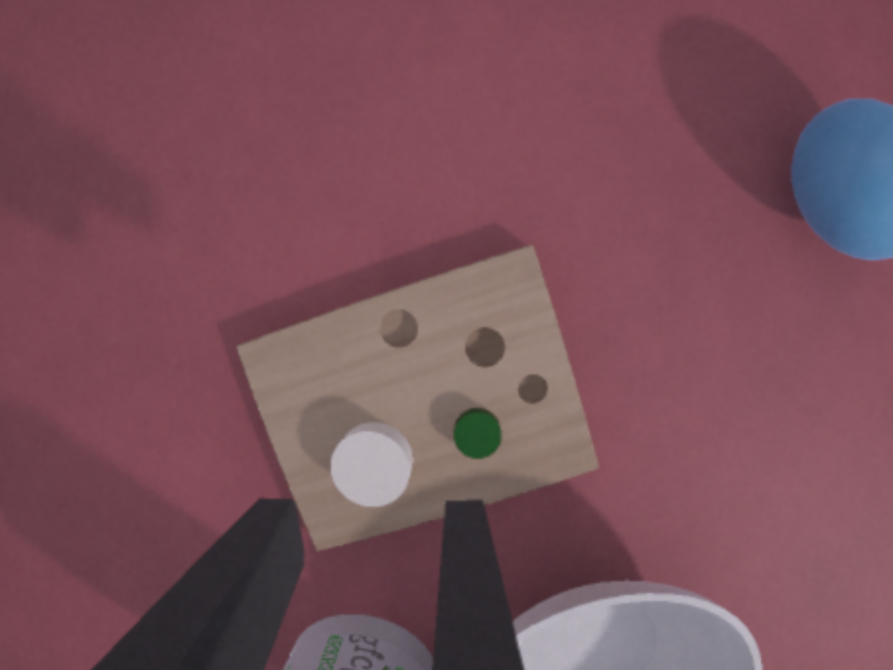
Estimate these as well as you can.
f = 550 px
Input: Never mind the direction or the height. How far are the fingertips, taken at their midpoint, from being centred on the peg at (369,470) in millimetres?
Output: 18 millimetres
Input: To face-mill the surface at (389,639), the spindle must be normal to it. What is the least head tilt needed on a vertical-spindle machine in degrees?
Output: 90°
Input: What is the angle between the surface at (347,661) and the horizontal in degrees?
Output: 90°
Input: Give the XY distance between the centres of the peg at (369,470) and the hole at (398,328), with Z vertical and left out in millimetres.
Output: 46 millimetres
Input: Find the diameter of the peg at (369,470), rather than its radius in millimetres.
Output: 26 millimetres
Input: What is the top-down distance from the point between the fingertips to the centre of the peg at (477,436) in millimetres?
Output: 23 millimetres
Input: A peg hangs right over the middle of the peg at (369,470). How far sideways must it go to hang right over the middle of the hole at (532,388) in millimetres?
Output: 60 millimetres
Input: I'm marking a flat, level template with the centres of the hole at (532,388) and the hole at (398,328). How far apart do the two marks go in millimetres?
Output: 50 millimetres
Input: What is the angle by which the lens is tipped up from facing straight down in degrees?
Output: 5°
